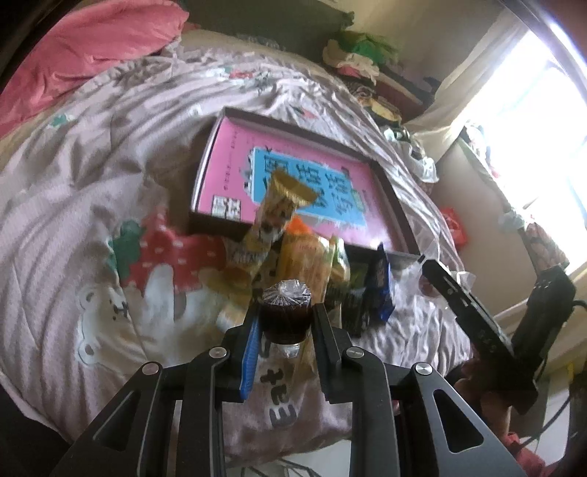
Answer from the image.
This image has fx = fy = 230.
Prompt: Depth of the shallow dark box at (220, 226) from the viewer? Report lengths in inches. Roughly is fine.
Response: 7 inches.

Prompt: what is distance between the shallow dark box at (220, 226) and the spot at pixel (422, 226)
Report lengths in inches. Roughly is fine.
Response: 15 inches.

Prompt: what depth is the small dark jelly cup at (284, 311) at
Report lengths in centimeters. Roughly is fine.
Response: 11 centimeters.

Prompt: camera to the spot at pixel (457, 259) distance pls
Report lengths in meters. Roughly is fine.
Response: 0.40 meters.

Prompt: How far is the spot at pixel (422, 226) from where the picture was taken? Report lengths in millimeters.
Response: 385 millimeters.

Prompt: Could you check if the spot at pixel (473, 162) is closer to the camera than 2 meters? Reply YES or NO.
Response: YES.

